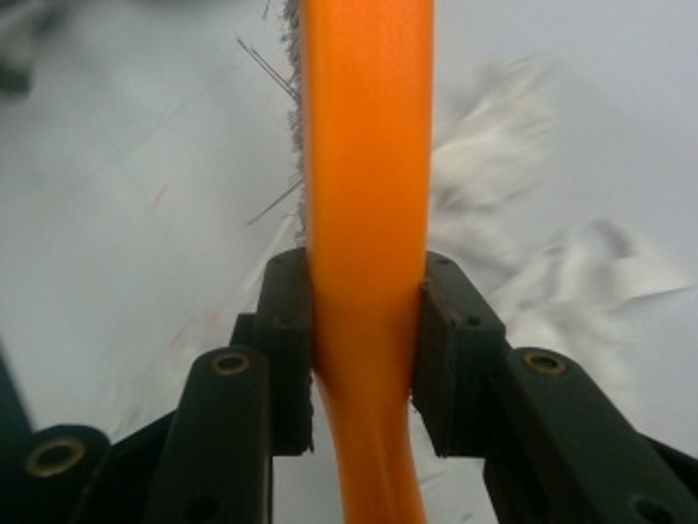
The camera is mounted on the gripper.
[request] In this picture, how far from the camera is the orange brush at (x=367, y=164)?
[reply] 8.4 centimeters
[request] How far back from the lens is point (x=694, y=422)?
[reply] 19.4 centimeters
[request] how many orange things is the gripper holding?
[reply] just one
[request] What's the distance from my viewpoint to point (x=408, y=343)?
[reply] 9.3 centimeters
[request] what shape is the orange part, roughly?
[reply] long and straight, narrowing toward one end
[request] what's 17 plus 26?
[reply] 43
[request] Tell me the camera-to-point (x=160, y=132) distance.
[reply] 26.7 centimeters
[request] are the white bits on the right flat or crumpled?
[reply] crumpled
